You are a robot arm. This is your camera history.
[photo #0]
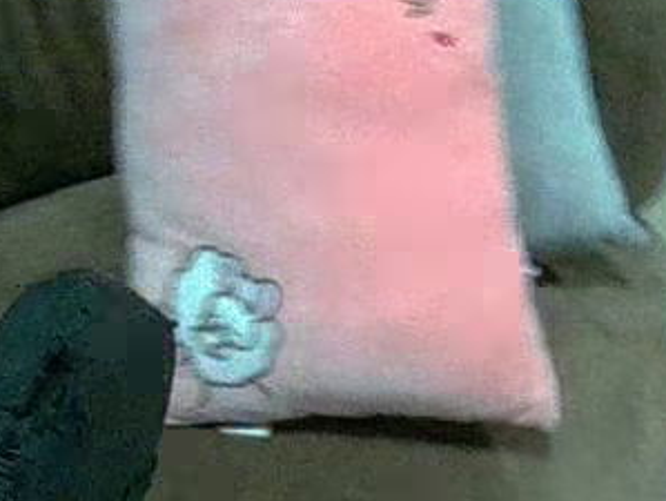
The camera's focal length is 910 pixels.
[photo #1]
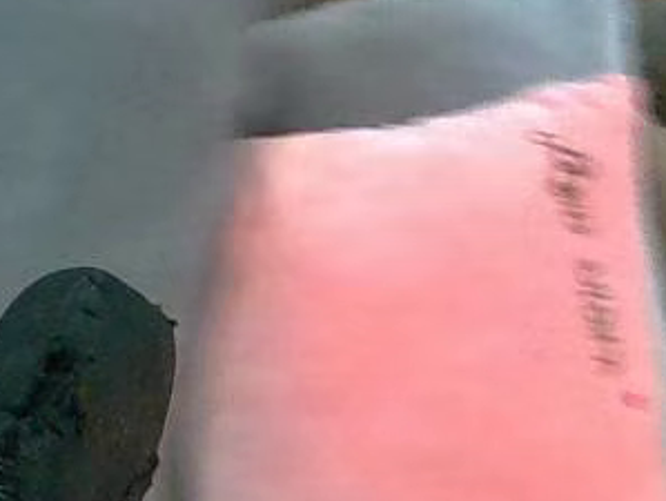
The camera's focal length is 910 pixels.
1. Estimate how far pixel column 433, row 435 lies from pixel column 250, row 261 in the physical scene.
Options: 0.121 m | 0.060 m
0.121 m
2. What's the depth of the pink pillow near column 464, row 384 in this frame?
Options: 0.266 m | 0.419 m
0.419 m
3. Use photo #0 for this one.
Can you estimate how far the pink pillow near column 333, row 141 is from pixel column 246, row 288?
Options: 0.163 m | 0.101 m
0.101 m
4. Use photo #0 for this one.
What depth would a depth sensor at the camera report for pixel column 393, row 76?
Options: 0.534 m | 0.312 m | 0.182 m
0.534 m
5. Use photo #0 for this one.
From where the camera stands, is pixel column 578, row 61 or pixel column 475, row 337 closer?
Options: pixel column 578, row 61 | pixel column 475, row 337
pixel column 475, row 337
